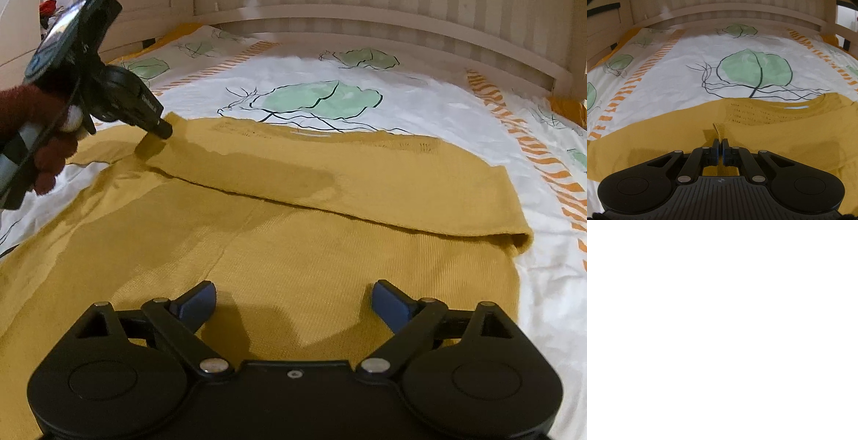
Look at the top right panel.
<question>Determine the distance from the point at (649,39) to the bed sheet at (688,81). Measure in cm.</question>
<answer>about 62.3 cm</answer>
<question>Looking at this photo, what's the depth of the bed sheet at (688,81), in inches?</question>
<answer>about 12.8 in</answer>
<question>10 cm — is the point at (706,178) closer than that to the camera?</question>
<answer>yep</answer>
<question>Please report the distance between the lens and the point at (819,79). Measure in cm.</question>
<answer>about 28.3 cm</answer>
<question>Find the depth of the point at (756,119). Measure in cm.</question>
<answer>about 20.7 cm</answer>
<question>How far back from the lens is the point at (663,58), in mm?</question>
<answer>about 473 mm</answer>
